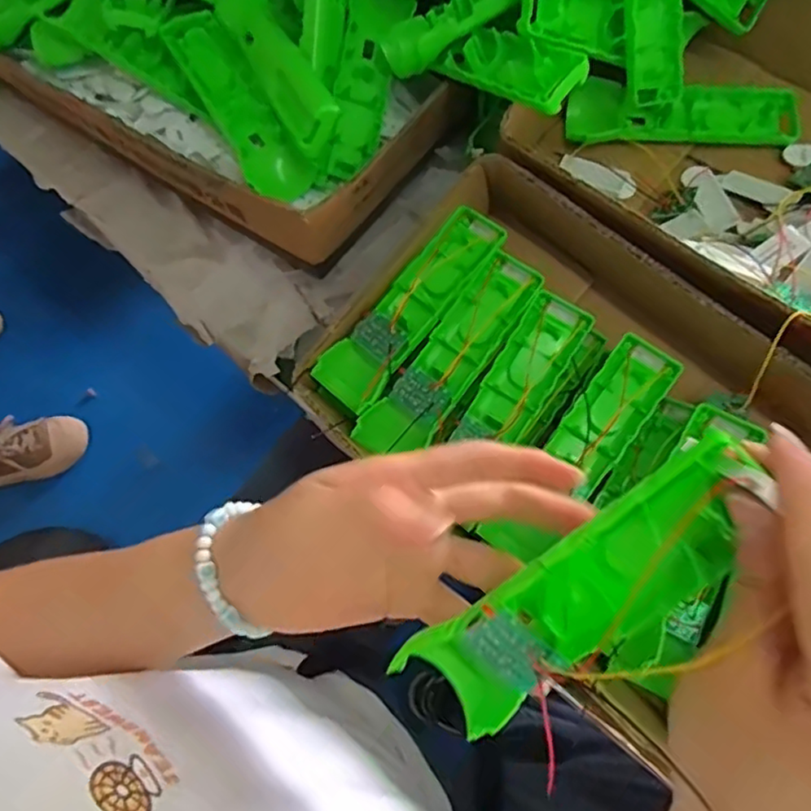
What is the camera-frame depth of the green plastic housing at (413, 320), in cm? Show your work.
Opposite edges: (493, 222), (331, 396)
Physical size across the line of sight: about 16.4 cm
Apparent size = sqrt((493 - 331)^2 + (396 - 222)^2) = 238 px
Focal length: about 640 px
Depth = focal length * physical size / apparent size = 640 * 16.4 / 238 = 44.1 cm
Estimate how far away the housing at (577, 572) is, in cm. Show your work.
Opposite edges: (388, 674), (729, 438)
Physical size across the line of sight: about 15.4 cm
Apparent size = sqrt((729 - 388)^2 + (674 - 438)^2) = 415 px
Depth = focal length * physical size / apparent size = 640 * 15.4 / 415 = 23.7 cm
